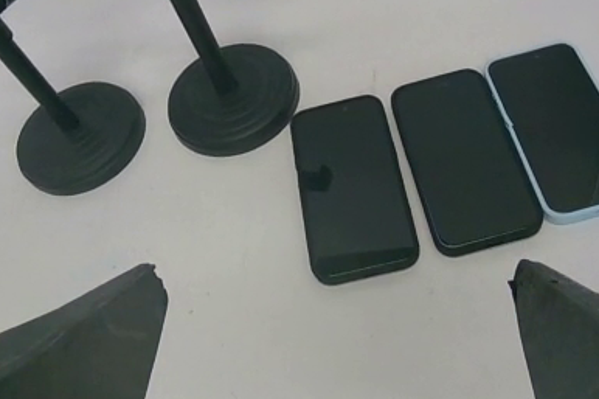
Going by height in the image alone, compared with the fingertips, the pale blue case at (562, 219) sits higher.
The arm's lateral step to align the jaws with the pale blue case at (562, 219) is 14.6 cm to the right.
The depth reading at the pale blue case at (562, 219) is 40.2 cm.
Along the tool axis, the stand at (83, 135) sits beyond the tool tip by 28.2 cm.
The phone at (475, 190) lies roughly 28.5 cm from the fingertips.
